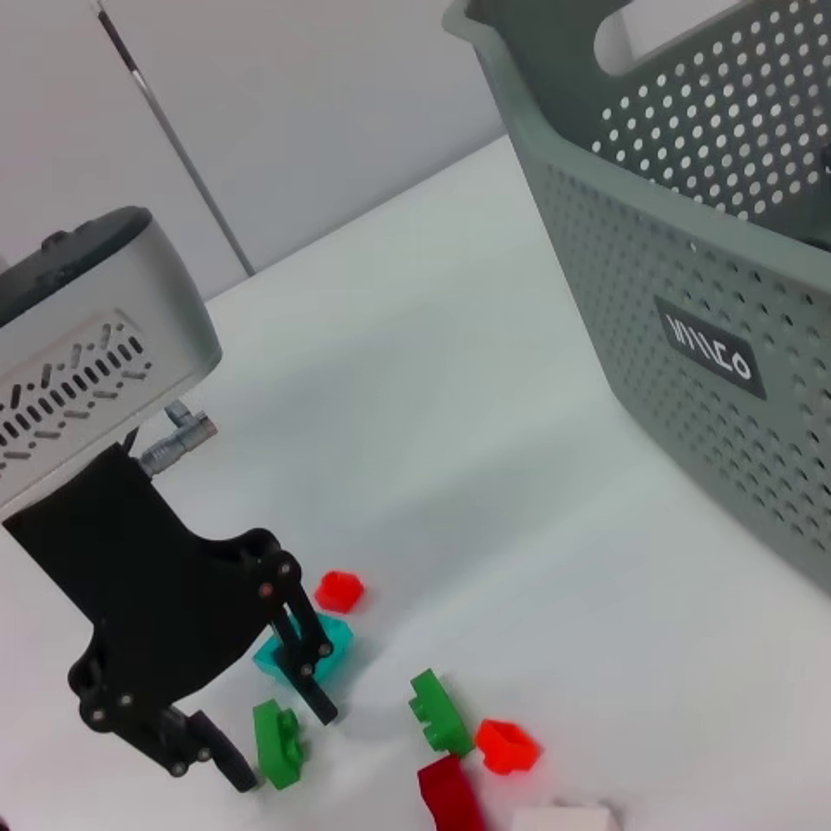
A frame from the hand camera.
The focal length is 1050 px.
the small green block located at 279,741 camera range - 39.4 centimeters
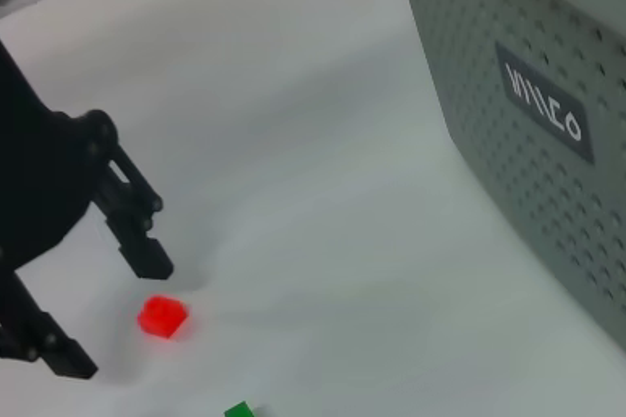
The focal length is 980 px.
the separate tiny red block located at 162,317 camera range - 42.4 centimeters
